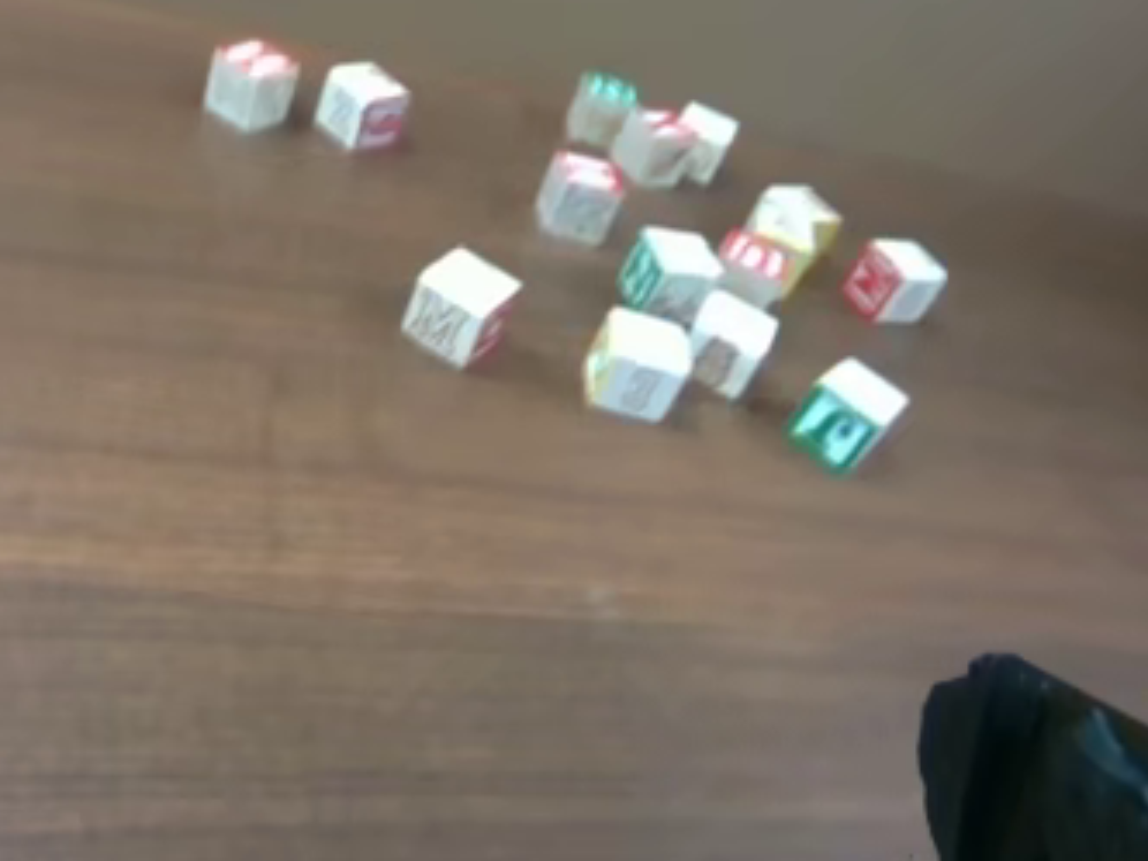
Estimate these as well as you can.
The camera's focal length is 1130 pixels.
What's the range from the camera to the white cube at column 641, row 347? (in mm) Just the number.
421
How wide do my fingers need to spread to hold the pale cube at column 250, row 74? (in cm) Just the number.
3.8
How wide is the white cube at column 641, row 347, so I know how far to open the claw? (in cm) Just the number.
3.7
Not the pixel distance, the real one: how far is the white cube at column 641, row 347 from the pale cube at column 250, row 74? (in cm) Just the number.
21.8
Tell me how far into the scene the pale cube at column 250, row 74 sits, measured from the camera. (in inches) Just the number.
20.0
